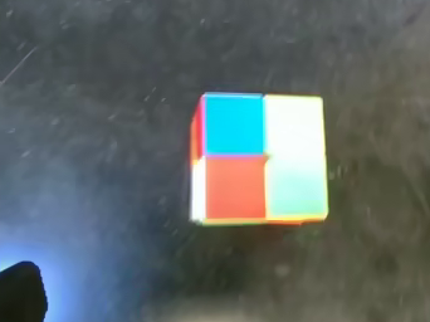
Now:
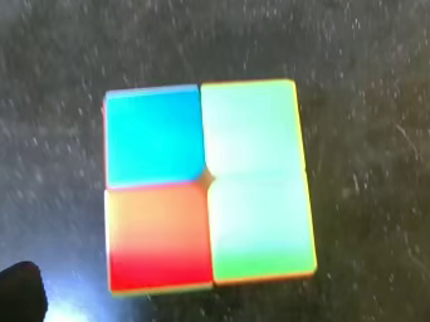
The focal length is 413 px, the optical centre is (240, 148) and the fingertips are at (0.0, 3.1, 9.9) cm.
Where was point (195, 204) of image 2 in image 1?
[257, 171]
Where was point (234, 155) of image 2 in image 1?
[284, 143]
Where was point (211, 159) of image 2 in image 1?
[269, 144]
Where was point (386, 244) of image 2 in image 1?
[355, 213]
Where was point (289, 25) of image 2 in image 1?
[302, 52]
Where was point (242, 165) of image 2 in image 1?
[288, 149]
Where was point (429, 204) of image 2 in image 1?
[385, 188]
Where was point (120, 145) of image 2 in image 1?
[212, 128]
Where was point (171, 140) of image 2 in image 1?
[244, 129]
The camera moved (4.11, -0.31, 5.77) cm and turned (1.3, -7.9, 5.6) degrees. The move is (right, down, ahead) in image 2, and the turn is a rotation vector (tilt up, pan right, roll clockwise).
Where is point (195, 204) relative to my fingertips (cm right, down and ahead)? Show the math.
In image 1: (257, 171)
Lens distortion: small
Without the rotation = (257, 171) rotated by (-1.3, 7.9, -5.6) degrees = (317, 176)
Shift in x = 317 - 195 = 122 px
Pixels from centre = 317 - 240 = 77 px
Depth = (focal length · move right - pixels from centre · move ahead) / shift = (413 · 4.11 - 77 · 5.77) / 122 = (1697.43 - 444.29) / 122 = 1253.14 / 122 = 10.3 cm
Right of the camera = (x - centre x) · depth / focal length = (195 - 240) · 10.3 / 413 = -1.1 cm
Down from the camera = (y - centre y) · depth / focal length = (204 - 148) · 10.3 / 413 = 1.4 cm
Offset = (right, down, depth) - fingertips = (-1.1, 1.4, 10.3) - (0.0, 3.1, 9.9) = (-1.1, -1.7, 0.4) cm
Between the fingers? maybe
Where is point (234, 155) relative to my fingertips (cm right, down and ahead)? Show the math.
In image 1: (284, 143)
Lens distortion: small
Without the rotation = (284, 143) rotated by (-1.3, 7.9, -5.6) degrees = (342, 145)
Shift in x = 342 - 234 = 108 px
Pixels from centre = 342 - 240 = 102 px
Depth = (focal length · move right - pixels from centre · move ahead) / shift = (413 · 4.11 - 102 · 5.77) / 108 = (1697.43 - 588.54) / 108 = 1108.89 / 108 = 10.3 cm
Right of the camera = (x - centre x) · depth / focal length = (234 - 240) · 10.3 / 413 = -0.1 cm
Down from the camera = (y - centre y) · depth / focal length = (155 - 148) · 10.3 / 413 = 0.2 cm
Offset = (right, down, depth) - fingertips = (-0.1, 0.2, 10.3) - (0.0, 3.1, 9.9) = (-0.1, -2.9, 0.4) cm
Between the fingers? no
